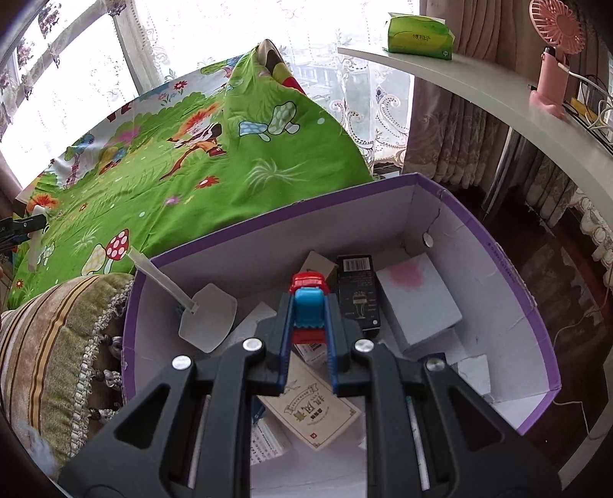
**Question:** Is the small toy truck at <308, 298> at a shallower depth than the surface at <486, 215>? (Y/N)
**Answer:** Y.

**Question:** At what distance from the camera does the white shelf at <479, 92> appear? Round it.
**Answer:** 16 cm.

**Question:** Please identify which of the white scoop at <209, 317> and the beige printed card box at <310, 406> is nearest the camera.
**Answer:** The beige printed card box.

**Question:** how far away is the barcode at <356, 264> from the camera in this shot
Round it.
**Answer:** 24 cm.

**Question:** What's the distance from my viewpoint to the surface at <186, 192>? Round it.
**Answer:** 27 cm.

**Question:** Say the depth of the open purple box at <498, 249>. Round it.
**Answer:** 14 cm.

